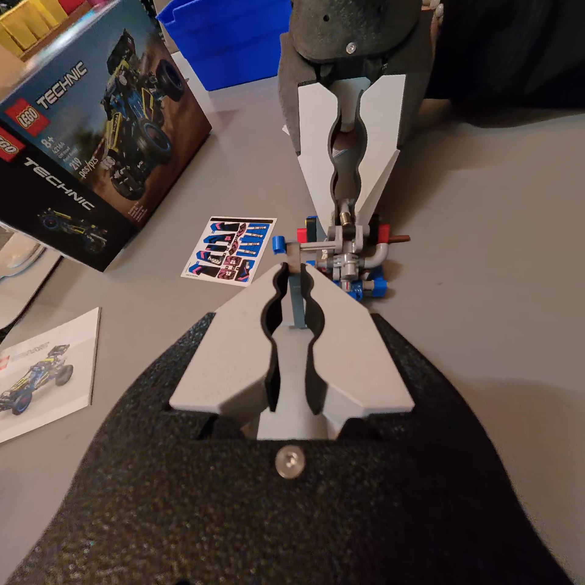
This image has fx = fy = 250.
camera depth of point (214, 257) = 25.2 centimetres
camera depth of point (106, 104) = 24.9 centimetres
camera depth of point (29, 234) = 23.0 centimetres
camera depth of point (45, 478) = 19.7 centimetres
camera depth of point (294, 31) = 14.8 centimetres
